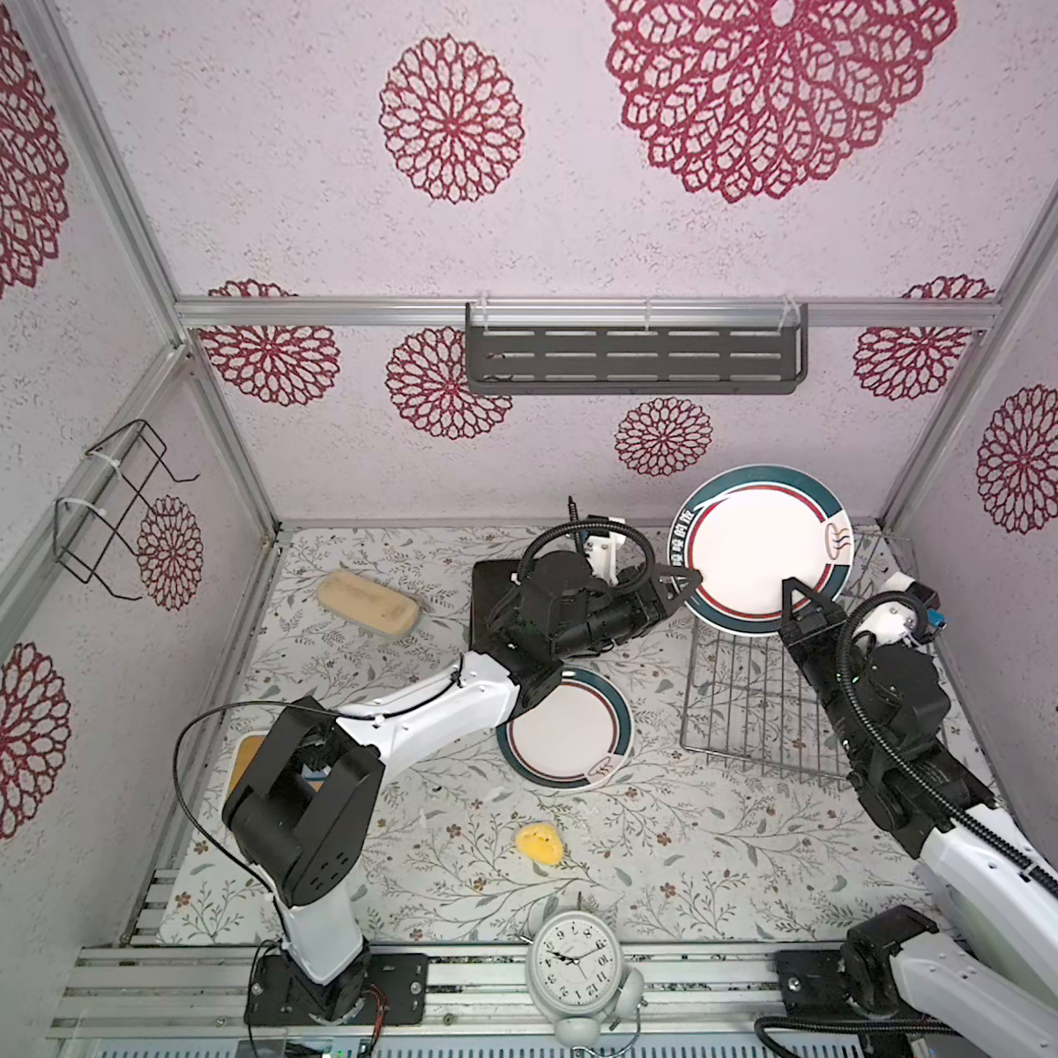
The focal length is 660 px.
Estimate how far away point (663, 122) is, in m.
0.779
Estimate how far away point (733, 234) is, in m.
0.882
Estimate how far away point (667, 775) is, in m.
0.929
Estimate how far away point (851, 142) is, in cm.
79.6
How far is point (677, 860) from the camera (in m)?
0.858
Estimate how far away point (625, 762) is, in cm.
92.8
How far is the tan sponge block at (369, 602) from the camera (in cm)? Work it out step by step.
Actual size ~ 18.8 cm
Endpoints: (316, 585), (422, 620)
Apparent size = sqrt((422 - 316)**2 + (620 - 585)**2) = 112 px
Depth = focal length * actual size / apparent size = 660 * 18.8 / 112 = 110.8 cm
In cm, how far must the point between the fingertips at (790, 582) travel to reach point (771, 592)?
2.6
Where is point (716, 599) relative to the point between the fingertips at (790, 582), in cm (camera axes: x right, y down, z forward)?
-8.0, 1.9, 1.4
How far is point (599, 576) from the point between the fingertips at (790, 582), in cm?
21.5
